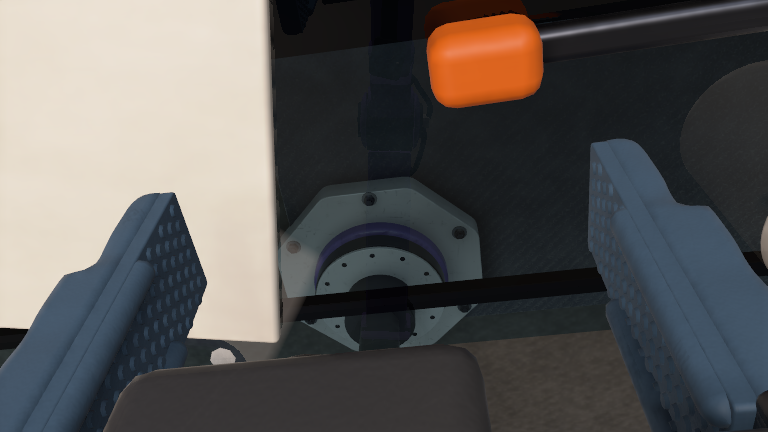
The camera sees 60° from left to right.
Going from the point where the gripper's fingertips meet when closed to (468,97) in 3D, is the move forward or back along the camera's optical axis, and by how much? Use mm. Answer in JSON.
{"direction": "forward", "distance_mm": 63}

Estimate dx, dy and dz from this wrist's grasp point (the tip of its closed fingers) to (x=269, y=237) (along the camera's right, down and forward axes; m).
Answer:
(-0.048, 0.009, 0.117)

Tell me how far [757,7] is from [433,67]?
108 mm

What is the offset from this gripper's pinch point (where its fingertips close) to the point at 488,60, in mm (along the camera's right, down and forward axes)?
(33, -50, 55)

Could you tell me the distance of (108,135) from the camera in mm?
251

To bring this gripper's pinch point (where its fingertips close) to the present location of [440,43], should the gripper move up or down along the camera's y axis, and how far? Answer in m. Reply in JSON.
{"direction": "up", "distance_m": 0.056}

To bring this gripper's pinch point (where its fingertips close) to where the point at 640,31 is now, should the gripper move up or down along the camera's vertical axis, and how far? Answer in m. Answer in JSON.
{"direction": "up", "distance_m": 0.062}

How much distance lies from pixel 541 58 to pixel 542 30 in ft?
0.047

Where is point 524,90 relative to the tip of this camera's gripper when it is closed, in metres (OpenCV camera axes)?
(0.046, -0.042, 0.062)

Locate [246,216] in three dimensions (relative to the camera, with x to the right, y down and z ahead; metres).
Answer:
(-0.056, 0.000, 0.270)

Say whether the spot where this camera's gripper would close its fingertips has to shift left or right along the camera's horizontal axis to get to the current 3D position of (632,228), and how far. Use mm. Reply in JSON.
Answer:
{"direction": "right", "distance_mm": 44}

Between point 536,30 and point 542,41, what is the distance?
11mm

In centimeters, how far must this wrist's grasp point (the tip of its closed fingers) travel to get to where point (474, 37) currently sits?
8.5

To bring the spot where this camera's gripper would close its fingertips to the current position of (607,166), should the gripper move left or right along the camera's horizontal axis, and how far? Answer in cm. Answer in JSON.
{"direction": "right", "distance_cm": 4.6}

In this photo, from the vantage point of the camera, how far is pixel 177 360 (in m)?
0.141

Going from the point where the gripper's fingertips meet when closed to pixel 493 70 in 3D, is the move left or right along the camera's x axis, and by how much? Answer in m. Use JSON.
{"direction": "right", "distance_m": 0.035}

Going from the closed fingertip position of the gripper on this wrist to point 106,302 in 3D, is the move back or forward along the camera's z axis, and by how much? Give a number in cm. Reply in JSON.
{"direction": "back", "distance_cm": 3.7}

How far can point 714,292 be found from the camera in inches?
3.94

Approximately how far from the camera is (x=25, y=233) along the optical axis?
10.89 inches

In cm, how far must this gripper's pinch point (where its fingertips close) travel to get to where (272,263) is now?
13.5
